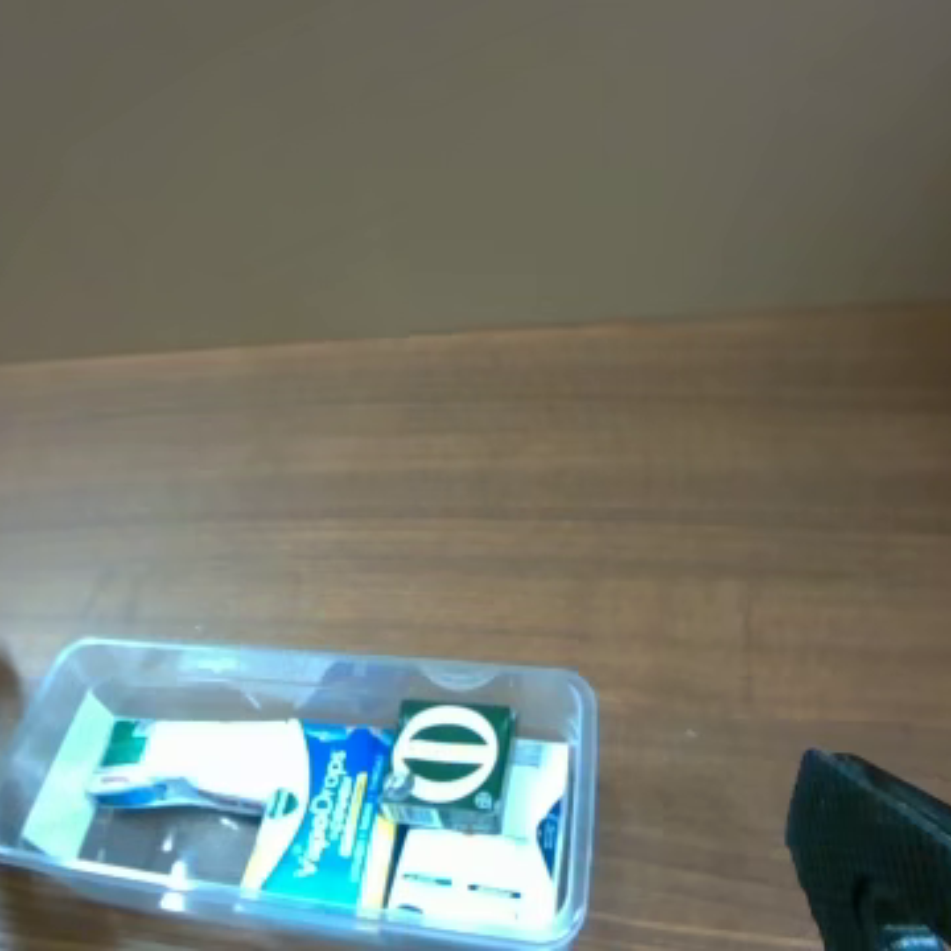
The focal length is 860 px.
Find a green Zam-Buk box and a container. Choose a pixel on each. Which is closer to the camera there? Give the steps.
Green Zam-Buk box: at (447, 780), depth ≈ 43.8 cm
Container: at (307, 685), depth ≈ 49.9 cm
Compare the depths: 43.8 < 49.9
Answer: green Zam-Buk box
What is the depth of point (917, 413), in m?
0.64
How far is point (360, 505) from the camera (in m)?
0.69
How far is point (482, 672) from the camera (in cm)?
45.5
